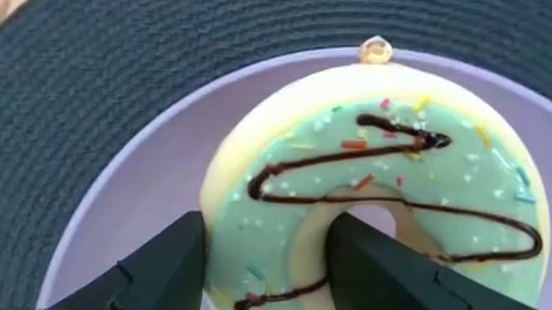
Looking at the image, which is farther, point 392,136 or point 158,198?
point 158,198

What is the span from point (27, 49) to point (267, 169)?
11.1cm

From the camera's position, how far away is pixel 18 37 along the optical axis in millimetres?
148

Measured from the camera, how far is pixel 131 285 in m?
0.065

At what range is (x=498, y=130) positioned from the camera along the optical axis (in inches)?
3.70

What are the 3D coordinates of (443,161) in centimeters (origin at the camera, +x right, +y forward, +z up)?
(3.4, 9.3, -0.1)

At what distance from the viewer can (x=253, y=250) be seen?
94mm

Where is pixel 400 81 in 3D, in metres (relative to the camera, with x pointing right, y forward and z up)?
(0.025, 0.091, 0.015)

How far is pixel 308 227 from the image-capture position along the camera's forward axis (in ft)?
0.308

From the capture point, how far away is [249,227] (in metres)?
0.093

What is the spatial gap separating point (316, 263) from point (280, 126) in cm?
3.1

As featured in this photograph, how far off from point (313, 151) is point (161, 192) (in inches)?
2.19

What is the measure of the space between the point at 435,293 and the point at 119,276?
0.049m

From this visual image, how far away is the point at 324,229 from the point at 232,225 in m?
0.020

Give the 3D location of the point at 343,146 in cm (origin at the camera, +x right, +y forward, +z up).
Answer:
(1.3, 9.1, 0.2)

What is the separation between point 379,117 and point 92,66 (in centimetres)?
10.3

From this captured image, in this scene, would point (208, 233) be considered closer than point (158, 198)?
Yes

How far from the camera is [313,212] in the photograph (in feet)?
0.307

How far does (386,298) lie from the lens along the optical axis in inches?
2.94

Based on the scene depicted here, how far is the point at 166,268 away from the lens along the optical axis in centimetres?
7.2
